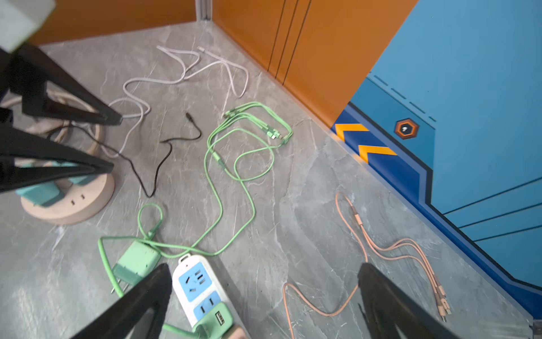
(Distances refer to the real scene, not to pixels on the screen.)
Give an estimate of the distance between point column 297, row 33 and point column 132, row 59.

approximately 0.434 meters

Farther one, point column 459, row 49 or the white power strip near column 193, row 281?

point column 459, row 49

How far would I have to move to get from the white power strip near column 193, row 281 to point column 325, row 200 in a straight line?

approximately 0.282 meters

